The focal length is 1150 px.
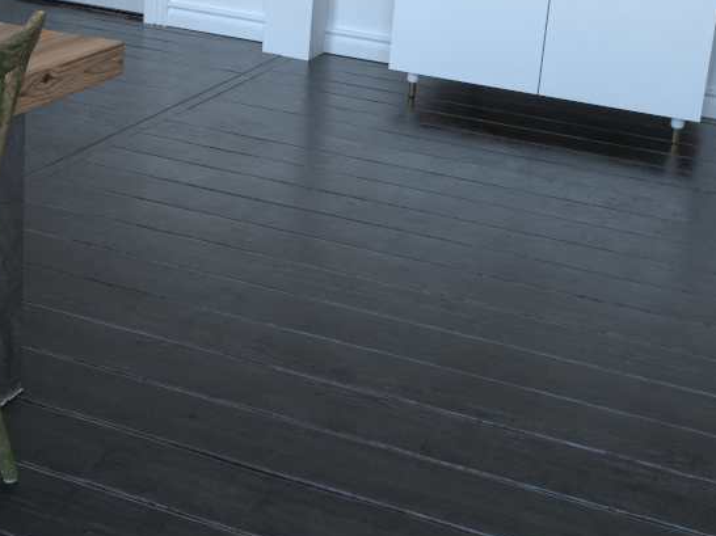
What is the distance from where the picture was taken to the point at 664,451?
2356 millimetres

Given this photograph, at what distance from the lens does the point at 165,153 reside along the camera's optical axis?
373 cm

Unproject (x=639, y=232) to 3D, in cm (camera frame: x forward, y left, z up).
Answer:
(343, -83, 10)

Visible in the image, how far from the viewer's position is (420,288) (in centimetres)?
295

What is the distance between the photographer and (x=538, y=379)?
102 inches

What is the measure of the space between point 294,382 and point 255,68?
2549mm

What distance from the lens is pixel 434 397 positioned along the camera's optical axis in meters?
2.47

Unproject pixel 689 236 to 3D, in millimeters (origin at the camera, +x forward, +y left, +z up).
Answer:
(3430, -977, 93)

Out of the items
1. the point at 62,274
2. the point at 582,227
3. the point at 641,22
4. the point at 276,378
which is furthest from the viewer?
the point at 641,22

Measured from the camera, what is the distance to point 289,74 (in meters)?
4.76

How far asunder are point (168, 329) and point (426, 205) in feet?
3.60

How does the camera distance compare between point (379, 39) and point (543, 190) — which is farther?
point (379, 39)

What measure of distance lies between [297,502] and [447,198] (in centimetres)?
160

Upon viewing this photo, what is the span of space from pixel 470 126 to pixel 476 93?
0.48m

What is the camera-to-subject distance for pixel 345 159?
3821 mm

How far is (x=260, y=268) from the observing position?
299 centimetres

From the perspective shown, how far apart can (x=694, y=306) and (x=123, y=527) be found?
161cm

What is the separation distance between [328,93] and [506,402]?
2313mm

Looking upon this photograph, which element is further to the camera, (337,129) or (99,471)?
(337,129)

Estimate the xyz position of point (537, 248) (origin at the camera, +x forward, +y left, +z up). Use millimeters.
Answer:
(3254, -499, 56)

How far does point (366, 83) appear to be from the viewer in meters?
4.73

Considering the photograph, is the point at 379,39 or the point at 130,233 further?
the point at 379,39

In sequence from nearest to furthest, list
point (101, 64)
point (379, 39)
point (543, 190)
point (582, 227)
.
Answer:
1. point (101, 64)
2. point (582, 227)
3. point (543, 190)
4. point (379, 39)
